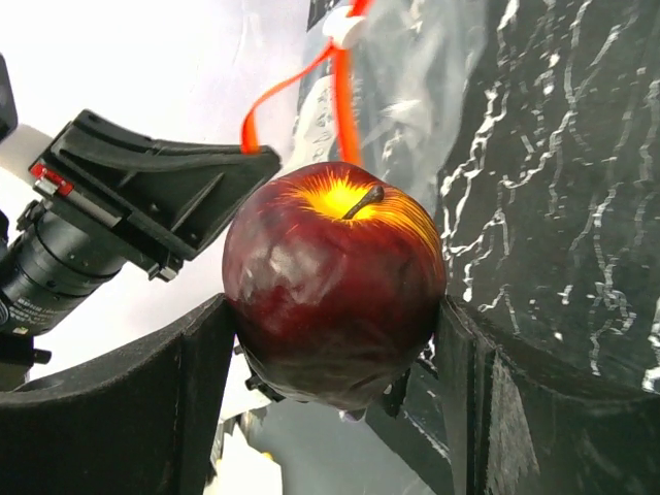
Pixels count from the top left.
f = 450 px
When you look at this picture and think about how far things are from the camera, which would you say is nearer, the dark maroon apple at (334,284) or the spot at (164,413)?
The spot at (164,413)
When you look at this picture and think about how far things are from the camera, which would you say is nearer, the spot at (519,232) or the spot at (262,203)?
The spot at (262,203)
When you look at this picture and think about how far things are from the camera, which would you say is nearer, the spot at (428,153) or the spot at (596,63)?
The spot at (596,63)
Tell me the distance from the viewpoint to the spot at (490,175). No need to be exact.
Approx. 395 mm
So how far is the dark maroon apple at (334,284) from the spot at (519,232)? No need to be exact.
Approx. 302 mm
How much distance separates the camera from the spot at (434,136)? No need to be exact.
Approx. 453 mm
